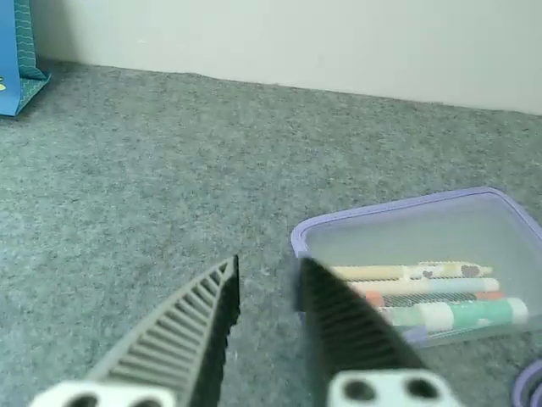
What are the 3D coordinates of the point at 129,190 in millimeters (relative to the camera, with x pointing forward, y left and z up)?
(342, 125, 12)

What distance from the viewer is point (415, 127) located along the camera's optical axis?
1.511 ft

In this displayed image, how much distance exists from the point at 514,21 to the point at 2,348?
1.875 ft

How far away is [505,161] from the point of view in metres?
0.432

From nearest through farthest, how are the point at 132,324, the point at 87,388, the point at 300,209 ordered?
the point at 87,388, the point at 132,324, the point at 300,209

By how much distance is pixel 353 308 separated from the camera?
10.4 cm

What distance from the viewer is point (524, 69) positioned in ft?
1.554

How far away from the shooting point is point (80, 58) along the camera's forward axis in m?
0.474

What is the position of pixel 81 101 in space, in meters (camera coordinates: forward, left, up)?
(0.424, 0.207, 0.113)

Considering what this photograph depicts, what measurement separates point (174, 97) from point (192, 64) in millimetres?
58

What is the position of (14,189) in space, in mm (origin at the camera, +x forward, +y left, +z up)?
(329, 218, 12)

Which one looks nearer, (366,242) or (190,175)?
(366,242)

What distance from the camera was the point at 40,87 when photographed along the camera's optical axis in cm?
41.5

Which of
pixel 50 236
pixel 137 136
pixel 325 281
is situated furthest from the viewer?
pixel 137 136

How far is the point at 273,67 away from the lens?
478mm

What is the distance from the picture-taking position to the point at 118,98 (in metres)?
0.435

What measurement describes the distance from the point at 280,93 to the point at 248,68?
0.051 metres

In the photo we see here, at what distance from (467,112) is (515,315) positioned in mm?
304

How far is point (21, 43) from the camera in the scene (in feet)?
1.238

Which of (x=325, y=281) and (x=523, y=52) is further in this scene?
(x=523, y=52)

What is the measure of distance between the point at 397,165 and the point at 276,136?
133mm

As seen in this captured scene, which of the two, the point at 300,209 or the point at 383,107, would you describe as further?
the point at 383,107

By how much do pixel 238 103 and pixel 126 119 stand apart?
127 mm
